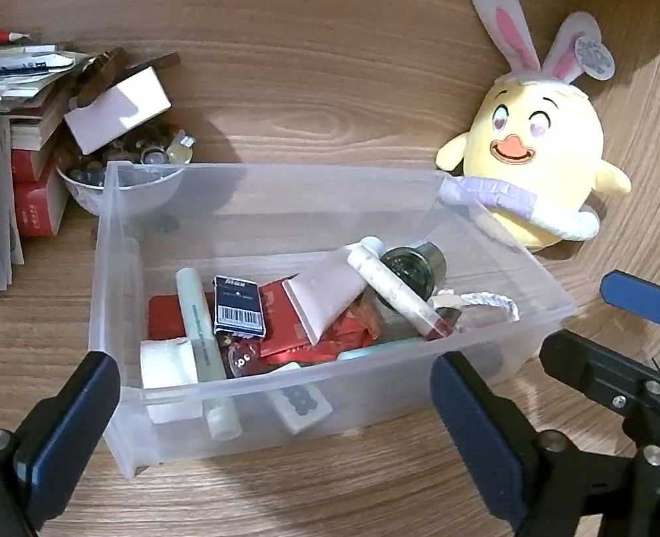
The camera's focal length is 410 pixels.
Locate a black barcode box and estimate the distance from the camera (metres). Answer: 240,313, 0.222 m
